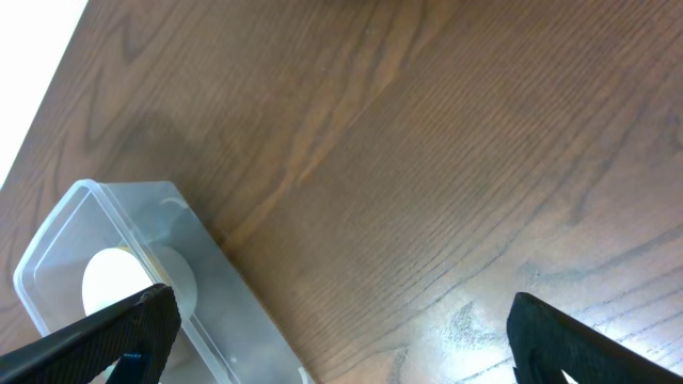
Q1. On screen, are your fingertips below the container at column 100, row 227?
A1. Yes.

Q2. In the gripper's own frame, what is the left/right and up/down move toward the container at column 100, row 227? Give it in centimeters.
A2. Left: 26.1 centimeters / down: 12.1 centimeters.

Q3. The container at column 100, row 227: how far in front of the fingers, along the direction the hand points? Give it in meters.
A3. 0.250 meters.

